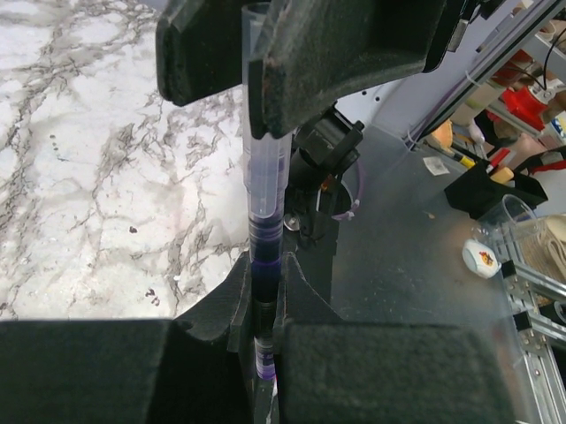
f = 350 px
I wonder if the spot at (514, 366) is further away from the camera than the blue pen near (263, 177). yes
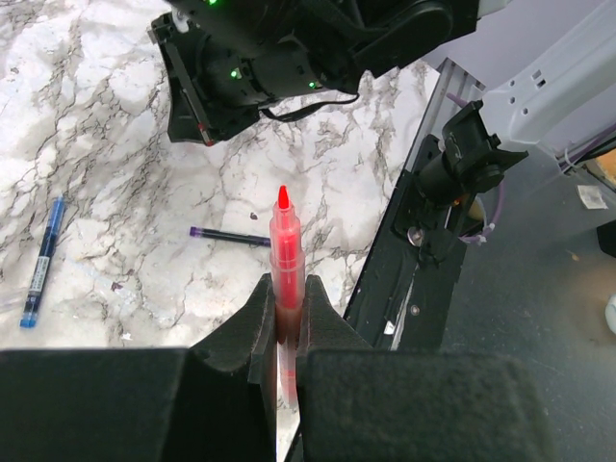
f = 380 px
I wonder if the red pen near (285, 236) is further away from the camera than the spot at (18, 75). no
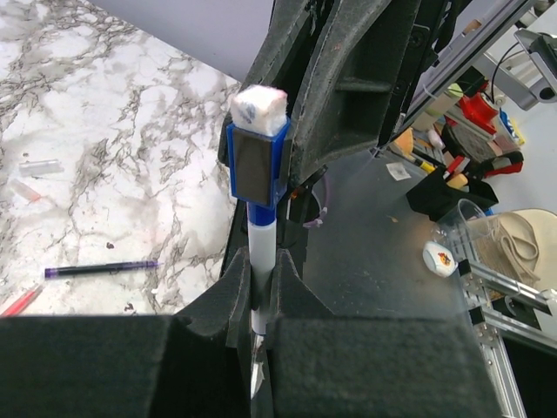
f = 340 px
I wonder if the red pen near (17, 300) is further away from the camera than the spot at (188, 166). no
